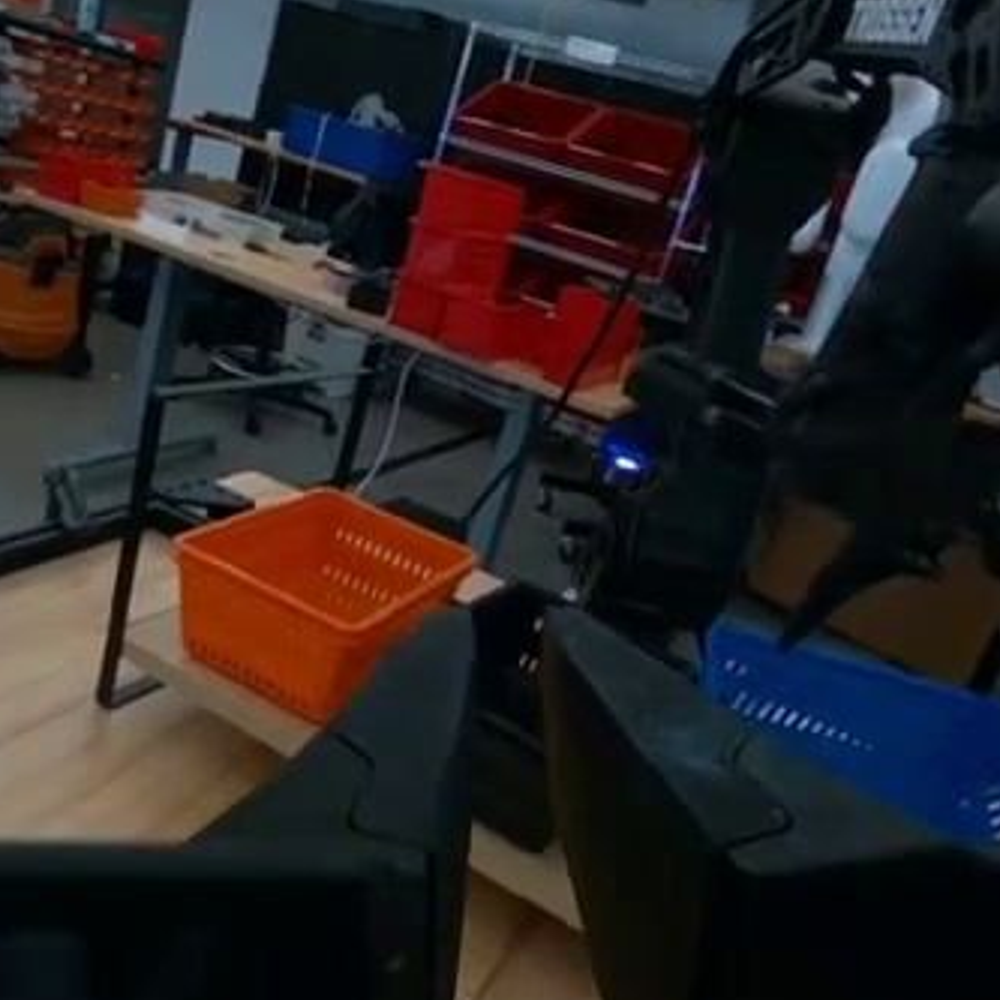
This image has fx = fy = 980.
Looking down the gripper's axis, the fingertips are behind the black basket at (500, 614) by 39.2cm.
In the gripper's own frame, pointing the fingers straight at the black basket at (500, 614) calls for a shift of 2.7cm to the right and 19.6cm down.
